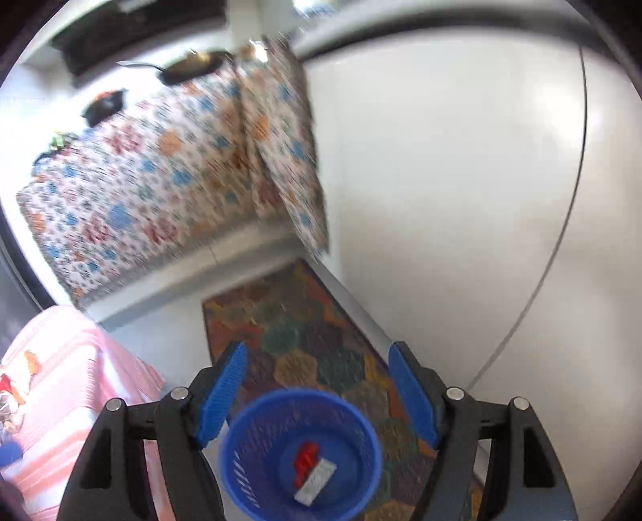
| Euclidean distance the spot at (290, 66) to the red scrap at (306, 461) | 33 inches |
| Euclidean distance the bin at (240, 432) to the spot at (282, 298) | 22 inches |
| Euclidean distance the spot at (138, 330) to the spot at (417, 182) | 43 inches |
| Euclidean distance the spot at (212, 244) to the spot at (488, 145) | 33 inches |
